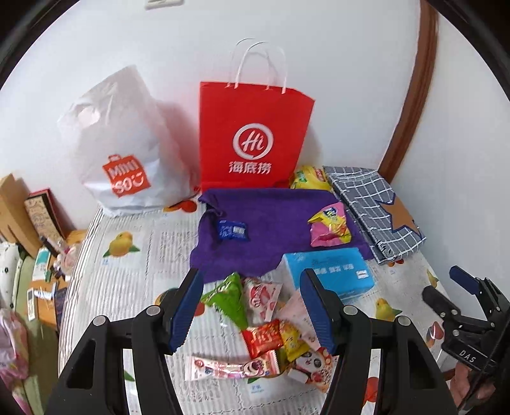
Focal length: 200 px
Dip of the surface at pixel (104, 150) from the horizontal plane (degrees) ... 72
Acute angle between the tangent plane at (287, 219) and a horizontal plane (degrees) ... 1
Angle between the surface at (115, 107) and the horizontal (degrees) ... 83
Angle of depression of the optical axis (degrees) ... 39
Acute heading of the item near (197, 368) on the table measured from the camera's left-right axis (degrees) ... 8
